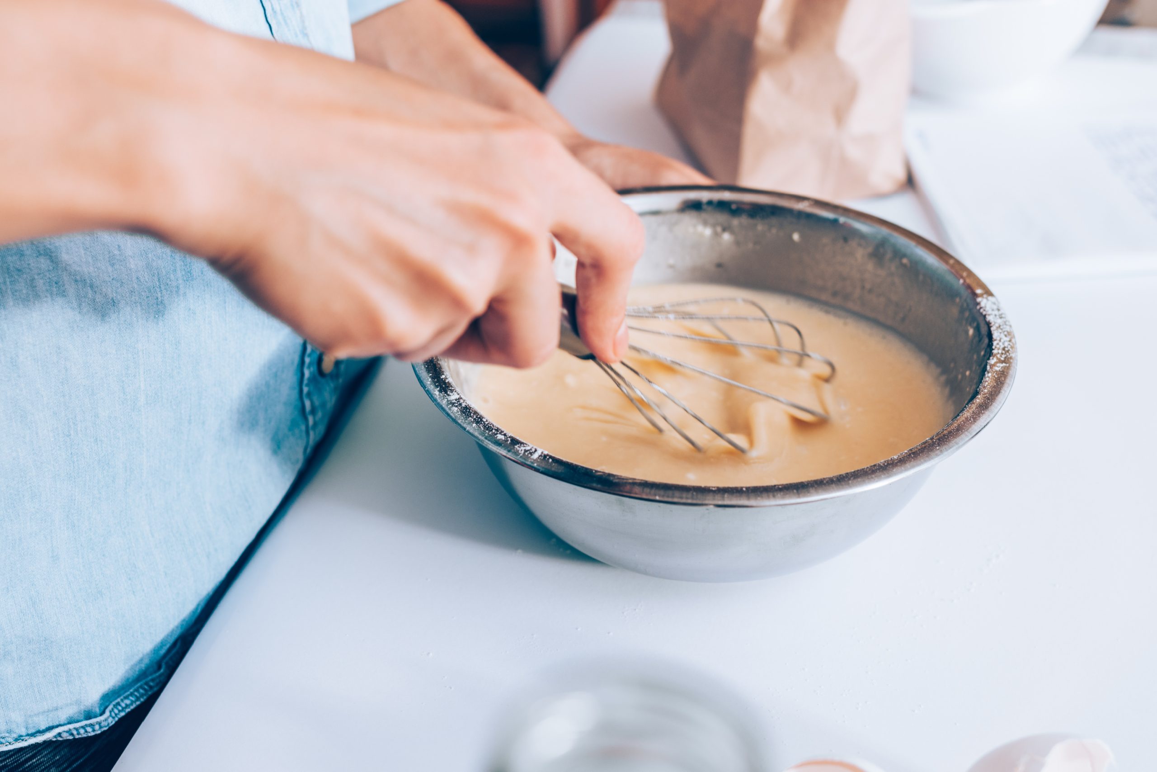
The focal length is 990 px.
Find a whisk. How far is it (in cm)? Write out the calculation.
Pixel: (693, 319)
Edge pixels: (559, 346), (834, 367)
Size in the image = √((834 - 559)² + (367 - 346)²) = 276 px
True size ≈ 13.0 cm
Depth = focal length × true size / size in the image = 990 × 13.0 / 276 = 46.6 cm
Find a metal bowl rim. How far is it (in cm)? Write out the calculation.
Pixel: (779, 491)
Edge pixels: (464, 431), (1015, 352)
Size in the image = √((1015 - 464)² + (431 - 352)²) = 557 px
True size ≈ 20.0 cm
Depth = focal length × true size / size in the image = 990 × 20.0 / 557 = 35.5 cm
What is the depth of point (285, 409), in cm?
45.1
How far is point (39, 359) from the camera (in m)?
0.359
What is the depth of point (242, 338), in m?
0.421
